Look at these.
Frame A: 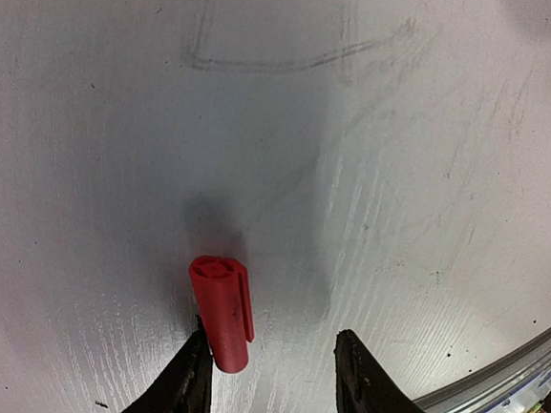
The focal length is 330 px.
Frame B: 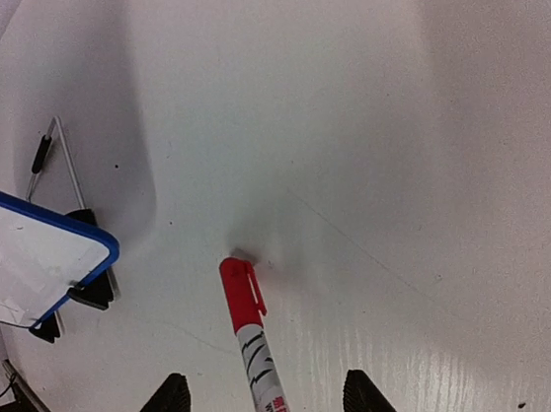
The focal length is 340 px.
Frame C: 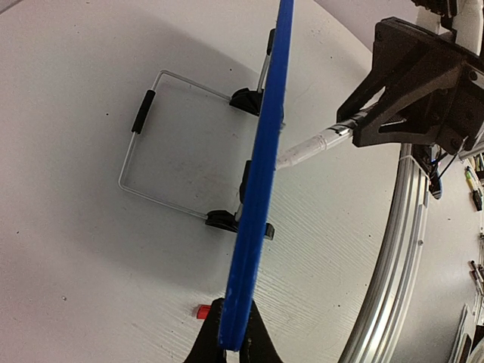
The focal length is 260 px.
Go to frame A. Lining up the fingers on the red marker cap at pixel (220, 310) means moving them 1.5 centimetres left and 2.1 centimetres up.
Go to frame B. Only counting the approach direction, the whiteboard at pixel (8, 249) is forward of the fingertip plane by 7.1 centimetres.
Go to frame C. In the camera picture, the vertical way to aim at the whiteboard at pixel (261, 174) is up.
